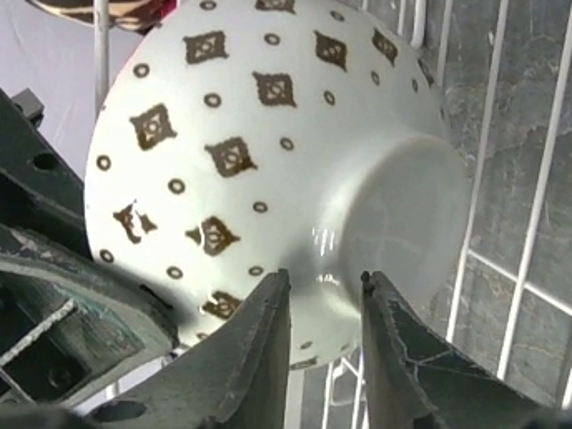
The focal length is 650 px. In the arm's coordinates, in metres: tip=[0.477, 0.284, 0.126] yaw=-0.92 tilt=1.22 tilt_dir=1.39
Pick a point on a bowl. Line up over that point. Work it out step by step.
Bowl: at (271, 133)
Going straight down, the gripper lands at: (328, 291)
Gap right in the image ≈ -0.002 m
Gap up in the image ≈ 0.035 m
Image right, in the arm's axes = (cos(yaw), sin(yaw)) = (cos(-0.92), sin(-0.92)) = (0.606, -0.796)
Image up, in the arm's axes = (-sin(yaw), cos(yaw)) = (0.796, 0.606)
Move = gap right · image right + gap up · image up = -0.002 · (0.606, -0.796) + 0.035 · (0.796, 0.606) = (0.027, 0.023) m
New position = tip + move = (0.477, 0.284) + (0.027, 0.023) = (0.504, 0.307) m
Length of the move = √(0.027² + 0.023²) = 0.035 m
Lined up to begin with (within 0.02 m)? 0.035 ≥ 0.02, so no
